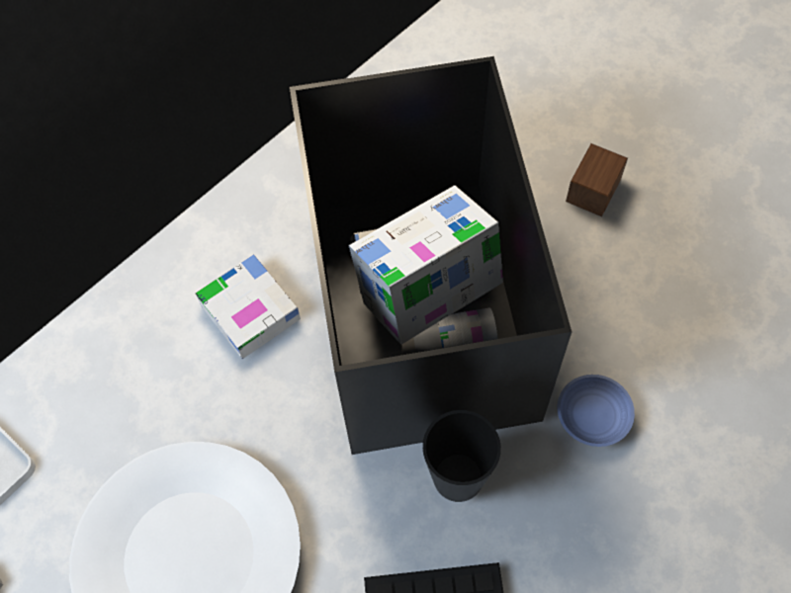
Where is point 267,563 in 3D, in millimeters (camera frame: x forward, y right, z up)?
(942, -123, -257)

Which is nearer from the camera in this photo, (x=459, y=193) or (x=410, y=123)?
(x=459, y=193)

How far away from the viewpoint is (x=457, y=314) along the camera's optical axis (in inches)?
40.24

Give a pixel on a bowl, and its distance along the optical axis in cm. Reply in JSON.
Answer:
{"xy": [595, 410], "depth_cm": 101.0}

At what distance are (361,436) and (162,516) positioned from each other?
0.215 meters

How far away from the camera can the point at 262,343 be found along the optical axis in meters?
1.053

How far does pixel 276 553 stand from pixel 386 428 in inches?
6.31

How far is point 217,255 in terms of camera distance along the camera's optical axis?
1109mm

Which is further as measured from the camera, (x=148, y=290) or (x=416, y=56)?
(x=416, y=56)

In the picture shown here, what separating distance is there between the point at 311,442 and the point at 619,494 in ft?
1.030

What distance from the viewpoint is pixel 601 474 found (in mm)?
983

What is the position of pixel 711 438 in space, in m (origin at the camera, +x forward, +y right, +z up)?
(0.998, 0.322, -0.145)

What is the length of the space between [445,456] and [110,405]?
35.6 cm

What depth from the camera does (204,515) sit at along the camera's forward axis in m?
0.970

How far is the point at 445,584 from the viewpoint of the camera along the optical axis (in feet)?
3.024

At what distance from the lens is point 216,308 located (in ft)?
3.427

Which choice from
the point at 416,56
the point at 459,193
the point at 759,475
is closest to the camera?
the point at 459,193

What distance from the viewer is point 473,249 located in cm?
87.8

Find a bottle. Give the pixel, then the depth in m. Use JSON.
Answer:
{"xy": [454, 332], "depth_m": 1.008}
